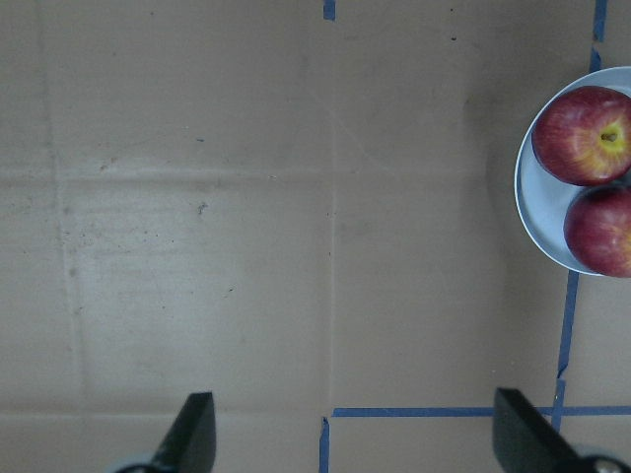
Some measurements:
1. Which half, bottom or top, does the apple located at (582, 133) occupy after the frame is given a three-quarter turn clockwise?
top
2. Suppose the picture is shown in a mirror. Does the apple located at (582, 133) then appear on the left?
yes
